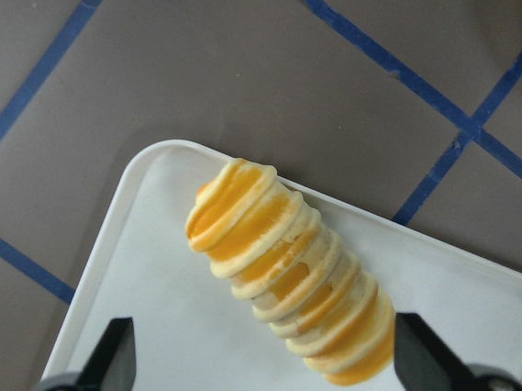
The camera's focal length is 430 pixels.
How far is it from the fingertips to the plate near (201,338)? Approximately 12.1cm.
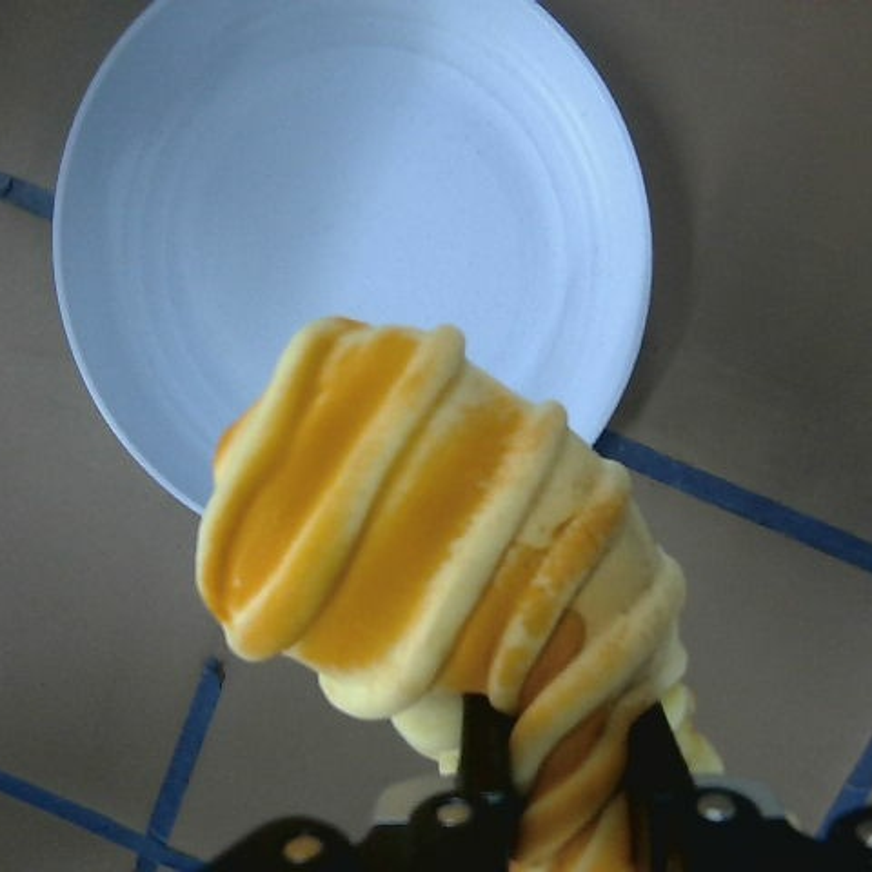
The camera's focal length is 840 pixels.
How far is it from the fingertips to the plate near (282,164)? Approximately 21.9cm.
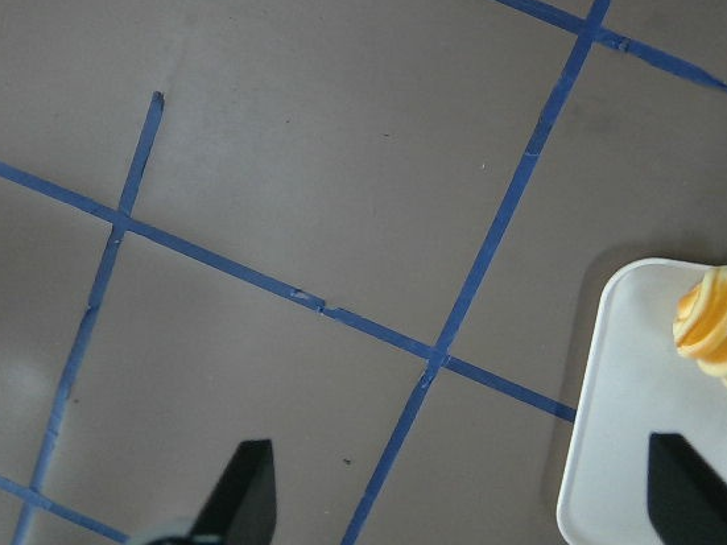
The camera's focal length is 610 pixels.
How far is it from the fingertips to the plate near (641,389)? Approximately 30.4cm.
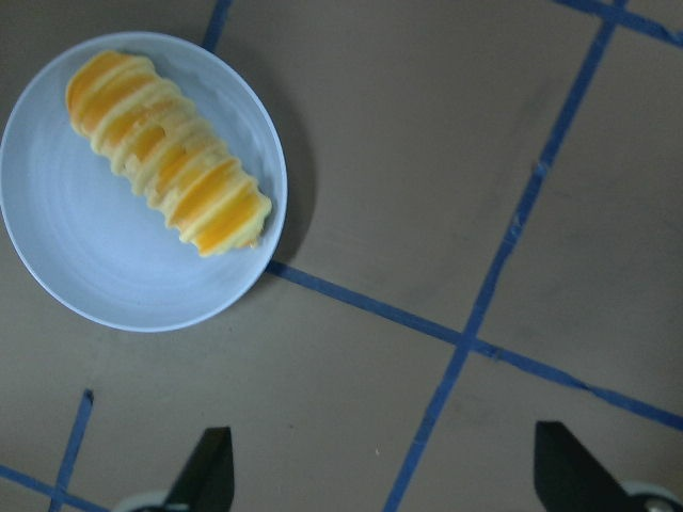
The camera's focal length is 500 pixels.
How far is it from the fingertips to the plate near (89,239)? Approximately 28.8cm.
